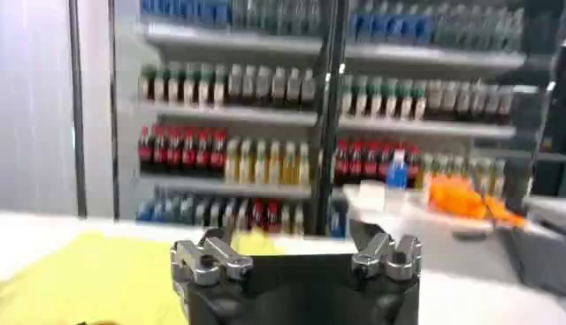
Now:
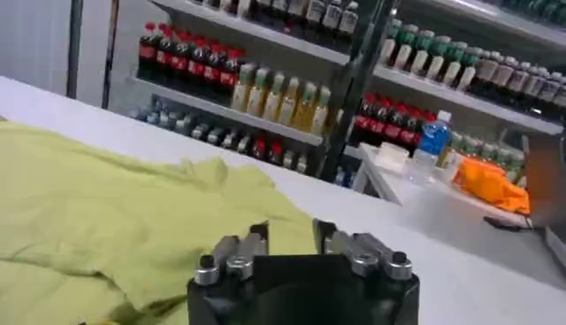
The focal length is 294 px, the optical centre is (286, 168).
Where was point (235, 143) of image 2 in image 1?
[235, 211]
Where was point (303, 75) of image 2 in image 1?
[282, 139]
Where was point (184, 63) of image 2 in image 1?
[178, 154]
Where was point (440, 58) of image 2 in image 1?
[393, 97]
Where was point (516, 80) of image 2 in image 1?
[461, 100]
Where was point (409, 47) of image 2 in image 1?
[364, 94]
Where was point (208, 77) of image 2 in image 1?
[200, 161]
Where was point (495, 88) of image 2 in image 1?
[447, 111]
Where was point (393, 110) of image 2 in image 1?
[366, 150]
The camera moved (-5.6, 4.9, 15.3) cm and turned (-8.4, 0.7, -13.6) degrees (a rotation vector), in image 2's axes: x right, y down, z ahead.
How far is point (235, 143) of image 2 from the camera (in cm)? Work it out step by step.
In image 1: (235, 211)
Lens distortion: small
Corrected for the turn = (235, 211) rotated by (8.4, -0.7, 13.6) degrees = (228, 155)
Parallax in y = 155 − 143 = 12 px
Pixels from centre = 155 − 168 = -13 px
Depth = (focal length × move down − pixels from centre × move ahead) / parallax = (294 × 4.9 − (-13) × 15.3) / 12 = (1440.6 − (-198.9)) / 12 = 1639.5 / 12 = 136.6 cm
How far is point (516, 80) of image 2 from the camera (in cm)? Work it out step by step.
In image 1: (461, 100)
Lens distortion: small
Corrected for the turn = (461, 100) rotated by (8.4, -0.7, 13.6) degrees = (479, 99)
Parallax in x = 479 − 516 = -37 px
Pixels from centre = 479 − 286 = 193 px
Depth = (focal length × move right − pixels from centre × move ahead) / parallax = (294 × (-5.6) − 193 × 15.3) / (-37) = (-1646.4 − 2952.9) / (-37) = -4599.3 / (-37) = 124.3 cm
